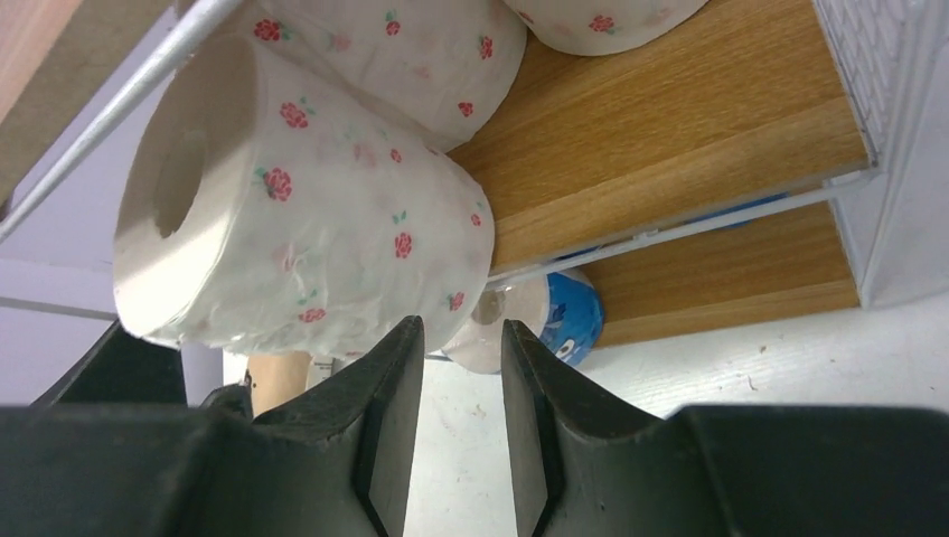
length the roll at (304, 229) please

About 14.5 centimeters.

Tell me how wide the roll at (304, 229) is.

About 9.4 centimeters.

How far away does the roll at (304, 229) sit from the point where this was shot?

About 14.5 centimeters.

